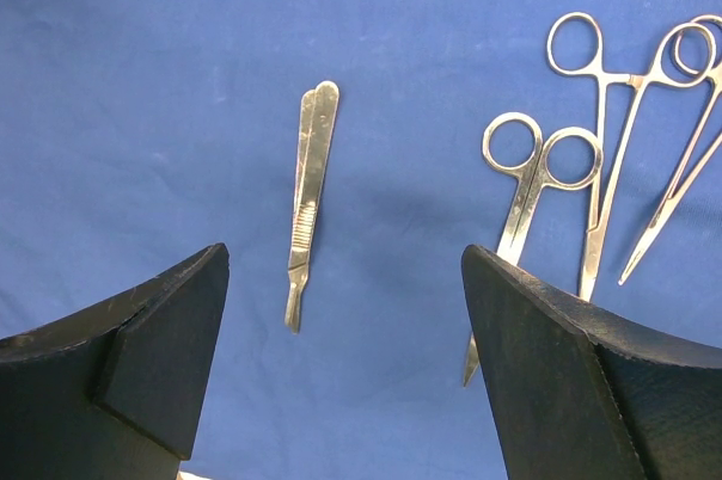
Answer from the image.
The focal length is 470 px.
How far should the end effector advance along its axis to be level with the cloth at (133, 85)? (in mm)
122 millimetres

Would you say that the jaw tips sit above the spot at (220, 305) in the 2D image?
yes

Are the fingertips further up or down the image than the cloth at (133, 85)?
down

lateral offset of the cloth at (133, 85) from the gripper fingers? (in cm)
11.2 centimetres left

